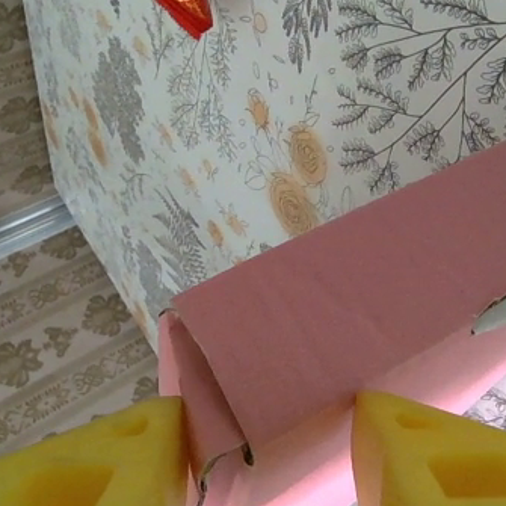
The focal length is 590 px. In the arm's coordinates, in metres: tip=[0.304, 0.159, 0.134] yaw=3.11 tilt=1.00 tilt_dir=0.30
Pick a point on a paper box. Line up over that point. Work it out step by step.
Paper box: pixel (370, 301)
Spot straight below the gripper: (273, 423)
Offset right in the picture ≈ -0.004 m
Offset up in the picture ≈ 0.010 m
Picture right, in the arm's axes = (cos(yaw), sin(yaw)) = (cos(3.11), sin(3.11)) = (-1.000, 0.032)
Picture up, in the arm's axes = (-sin(yaw), cos(yaw)) = (-0.032, -1.000)
Move = offset right · picture right + offset up · picture up = -0.004 · (-1.000, 0.032) + 0.010 · (-0.032, -1.000) = (0.004, -0.010) m
New position = tip + move = (0.304, 0.159) + (0.004, -0.010) = (0.308, 0.149) m
Length of the move = √(0.004² + (-0.010)²) = 0.011 m
Lined up before moving (within 0.02 m)? 0.011 < 0.02, so yes
